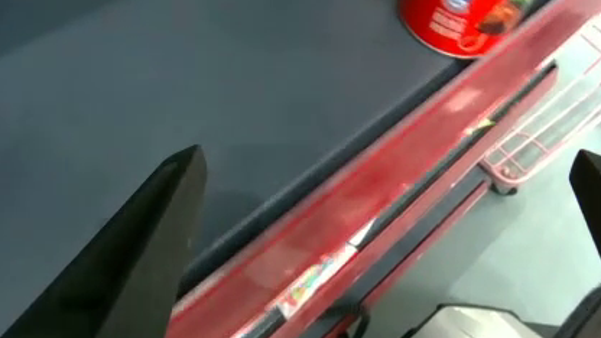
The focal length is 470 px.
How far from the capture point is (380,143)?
0.230m

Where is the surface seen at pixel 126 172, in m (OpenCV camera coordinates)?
(-0.075, 0.002, 0.219)

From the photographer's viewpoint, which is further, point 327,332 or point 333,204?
point 327,332

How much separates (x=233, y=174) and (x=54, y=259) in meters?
0.078

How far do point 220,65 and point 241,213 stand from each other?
0.082 metres

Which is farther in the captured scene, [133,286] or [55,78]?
[55,78]

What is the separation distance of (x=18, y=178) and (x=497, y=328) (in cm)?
93.3

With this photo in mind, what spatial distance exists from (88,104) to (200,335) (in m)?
0.119

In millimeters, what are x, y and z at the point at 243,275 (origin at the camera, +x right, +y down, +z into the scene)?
(-24, 45, 204)

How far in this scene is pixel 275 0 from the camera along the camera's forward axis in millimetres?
270

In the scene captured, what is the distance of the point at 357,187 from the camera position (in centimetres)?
23.0

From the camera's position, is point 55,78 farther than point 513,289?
No

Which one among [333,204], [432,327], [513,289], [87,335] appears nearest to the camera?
[87,335]

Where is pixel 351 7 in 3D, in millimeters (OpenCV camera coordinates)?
(30, -90, 269)

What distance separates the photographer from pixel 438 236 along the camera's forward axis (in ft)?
3.841

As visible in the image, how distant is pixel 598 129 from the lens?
1.435 meters

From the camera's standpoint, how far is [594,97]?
1.494m

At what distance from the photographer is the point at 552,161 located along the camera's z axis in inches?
52.88

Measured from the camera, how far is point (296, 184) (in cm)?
21.8

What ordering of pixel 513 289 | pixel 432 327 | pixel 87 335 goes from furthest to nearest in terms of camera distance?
pixel 513 289 → pixel 432 327 → pixel 87 335

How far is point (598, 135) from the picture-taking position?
4.672 feet

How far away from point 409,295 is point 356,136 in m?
0.979

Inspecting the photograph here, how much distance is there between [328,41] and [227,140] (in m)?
0.080
